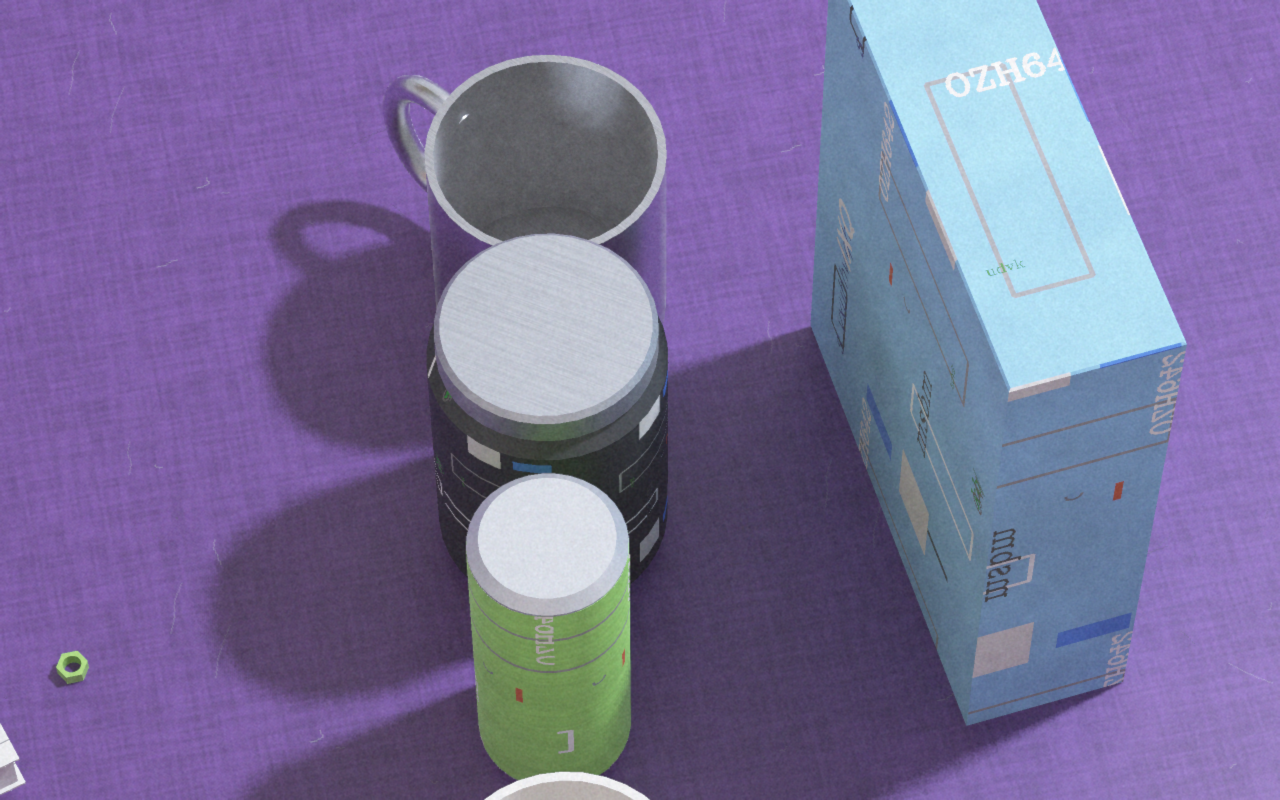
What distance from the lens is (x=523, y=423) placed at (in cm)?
150.4

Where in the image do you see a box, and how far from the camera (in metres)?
[992, 340], 1.405 metres

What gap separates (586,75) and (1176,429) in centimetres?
25.0

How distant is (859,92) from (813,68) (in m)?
0.245

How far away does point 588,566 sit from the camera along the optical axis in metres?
1.469

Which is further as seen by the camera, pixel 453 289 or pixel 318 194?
pixel 318 194

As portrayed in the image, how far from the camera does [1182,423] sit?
5.422ft

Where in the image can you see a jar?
(550,384)

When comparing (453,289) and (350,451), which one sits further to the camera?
(350,451)

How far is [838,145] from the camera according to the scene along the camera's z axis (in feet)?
5.068

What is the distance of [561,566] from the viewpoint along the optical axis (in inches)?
57.84

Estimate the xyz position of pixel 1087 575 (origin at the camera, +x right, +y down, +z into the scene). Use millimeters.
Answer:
(149, 59, 1518)

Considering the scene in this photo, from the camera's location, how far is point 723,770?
1.580m

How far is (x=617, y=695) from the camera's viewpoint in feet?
5.046

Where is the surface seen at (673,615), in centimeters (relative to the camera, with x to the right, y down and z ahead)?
(1.2, 7.6, 161.2)

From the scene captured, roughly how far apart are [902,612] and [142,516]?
0.275m

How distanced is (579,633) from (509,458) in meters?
0.073

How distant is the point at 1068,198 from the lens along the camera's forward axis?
4.699 feet
